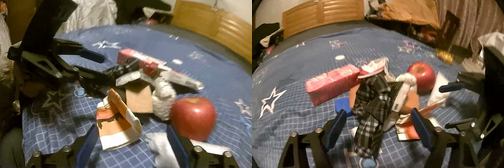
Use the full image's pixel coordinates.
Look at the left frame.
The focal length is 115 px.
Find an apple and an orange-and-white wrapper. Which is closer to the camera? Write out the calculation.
Apple: pixel (193, 117), depth ~ 13.1 cm
Orange-and-white wrapper: pixel (117, 127), depth ~ 15.6 cm
Comparison: 13.1 < 15.6
Closer: apple
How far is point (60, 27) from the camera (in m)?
0.997
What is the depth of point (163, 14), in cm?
137.7
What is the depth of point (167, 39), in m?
0.671
